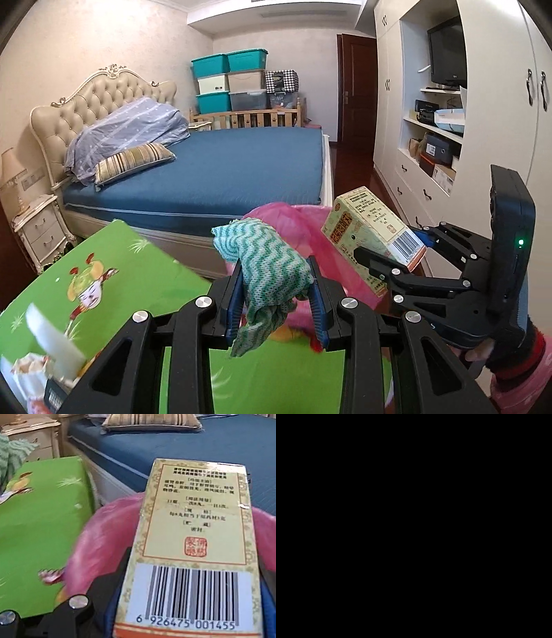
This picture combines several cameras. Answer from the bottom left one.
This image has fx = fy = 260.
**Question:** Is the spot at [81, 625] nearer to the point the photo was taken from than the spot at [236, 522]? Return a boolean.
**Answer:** True

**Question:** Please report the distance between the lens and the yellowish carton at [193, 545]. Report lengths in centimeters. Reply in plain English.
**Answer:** About 9.9 centimeters.

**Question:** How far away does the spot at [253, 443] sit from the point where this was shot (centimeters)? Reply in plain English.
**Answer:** That's 110.9 centimeters.

